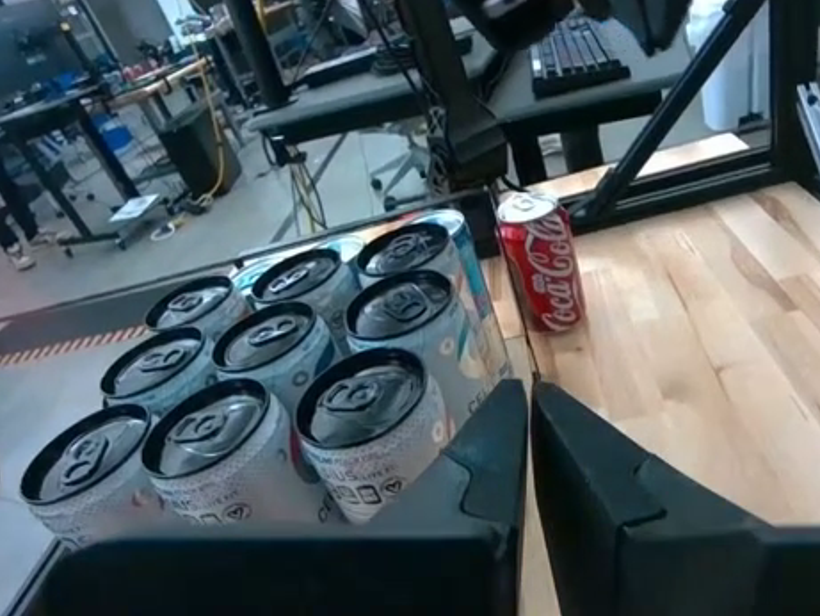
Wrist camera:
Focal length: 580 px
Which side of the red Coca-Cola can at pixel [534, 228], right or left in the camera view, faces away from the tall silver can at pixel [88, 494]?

Right

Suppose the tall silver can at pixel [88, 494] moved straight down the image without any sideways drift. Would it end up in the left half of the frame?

Yes

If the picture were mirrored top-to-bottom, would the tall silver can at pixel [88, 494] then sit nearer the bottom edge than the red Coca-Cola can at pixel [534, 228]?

No

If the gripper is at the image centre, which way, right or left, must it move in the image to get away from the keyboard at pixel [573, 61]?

Left

